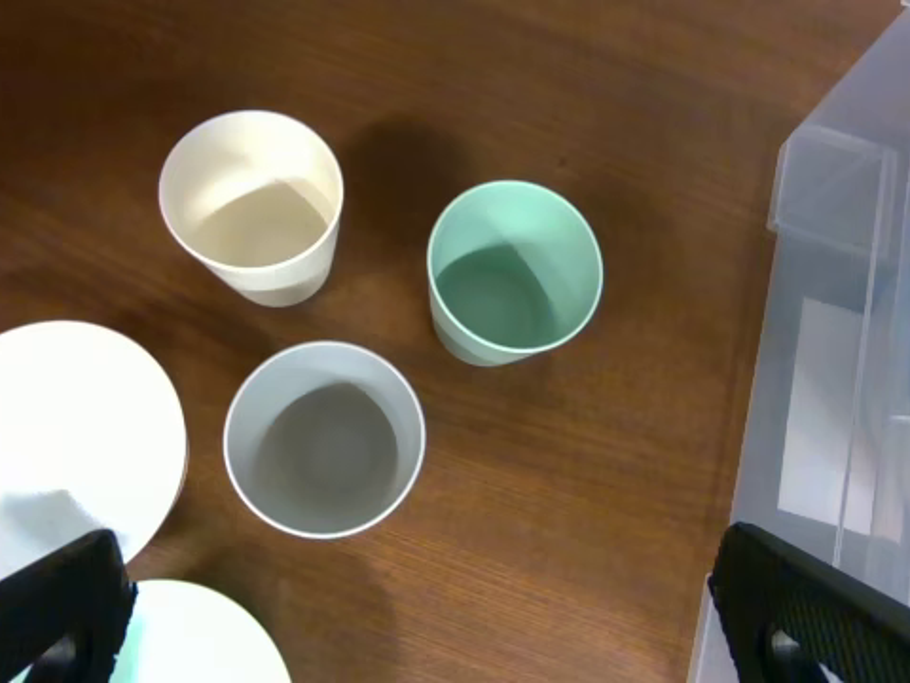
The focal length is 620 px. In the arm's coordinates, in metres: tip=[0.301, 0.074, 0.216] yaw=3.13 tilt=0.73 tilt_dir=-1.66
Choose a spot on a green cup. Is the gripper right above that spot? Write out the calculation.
Green cup: at (512, 253)
Going straight down, the gripper lands at: (395, 528)
Error right in the image ≈ 0.058 m
Error up in the image ≈ 0.143 m
Image right, in the arm's axes = (cos(yaw), sin(yaw)) = (cos(3.13), sin(3.13)) = (-1.000, 0.012)
Image up, in the arm's axes = (-sin(yaw), cos(yaw)) = (-0.012, -1.000)
Move = error right · image right + error up · image up = 0.058 · (-1.000, 0.012) + 0.143 · (-0.012, -1.000) = (-0.060, -0.142) m
Goal = tip + move = (0.301, 0.074) + (-0.060, -0.142) = (0.241, -0.068) m
Distance to move = √((-0.060)² + (-0.142)²) = 0.154 m
Lined up (within 0.02 m)? 0.154 ≥ 0.02, so no
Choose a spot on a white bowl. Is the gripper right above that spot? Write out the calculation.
White bowl: at (44, 439)
Going straight down, the gripper lands at: (395, 528)
Error right in the image ≈ -0.179 m
Error up in the image ≈ 0.042 m
Image right, in the arm's axes = (cos(yaw), sin(yaw)) = (cos(3.13), sin(3.13)) = (-1.000, 0.012)
Image up, in the arm's axes = (-sin(yaw), cos(yaw)) = (-0.012, -1.000)
Move = error right · image right + error up · image up = -0.179 · (-1.000, 0.012) + 0.042 · (-0.012, -1.000) = (0.178, -0.044) m
Goal = tip + move = (0.301, 0.074) + (0.178, -0.044) = (0.479, 0.030) m
Distance to move = √(0.178² + (-0.044)²) = 0.183 m
Lined up (within 0.02 m)? 0.183 ≥ 0.02, so no
